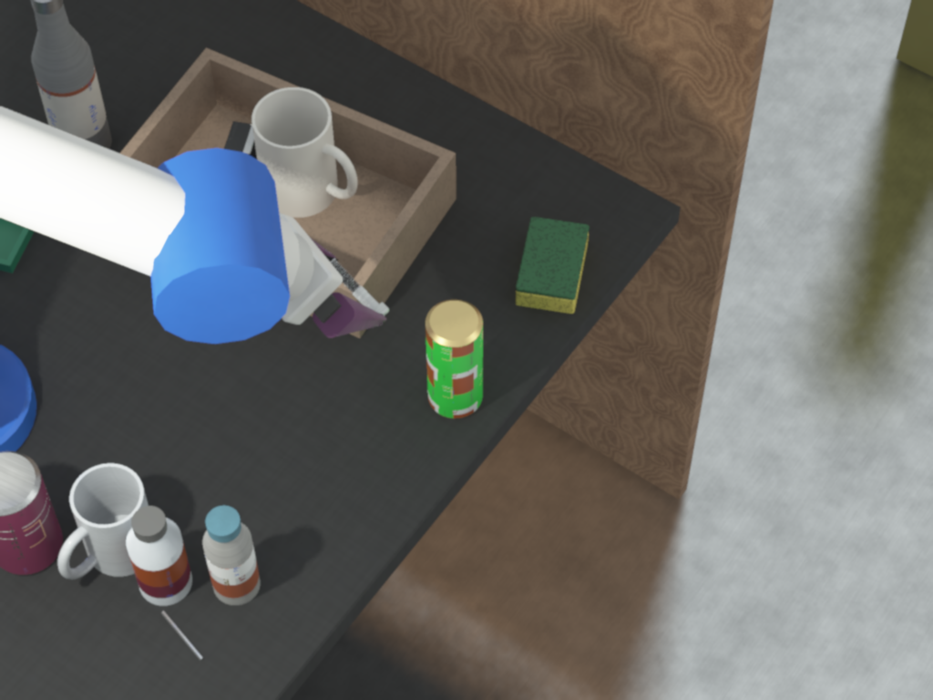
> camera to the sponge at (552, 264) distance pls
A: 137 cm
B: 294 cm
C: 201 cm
C: 201 cm
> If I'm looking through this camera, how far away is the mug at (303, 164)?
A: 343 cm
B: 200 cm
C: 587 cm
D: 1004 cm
B: 200 cm
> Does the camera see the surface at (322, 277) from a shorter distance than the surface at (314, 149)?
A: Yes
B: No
A: Yes
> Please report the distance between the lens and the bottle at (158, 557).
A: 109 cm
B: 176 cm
B: 176 cm
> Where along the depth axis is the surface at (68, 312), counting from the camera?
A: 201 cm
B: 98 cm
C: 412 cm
A: 201 cm
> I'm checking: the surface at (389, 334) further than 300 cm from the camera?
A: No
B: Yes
A: No
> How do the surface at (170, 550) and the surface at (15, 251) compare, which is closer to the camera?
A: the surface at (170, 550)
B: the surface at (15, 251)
A: the surface at (170, 550)
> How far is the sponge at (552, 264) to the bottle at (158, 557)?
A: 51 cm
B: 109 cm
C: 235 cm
A: 51 cm
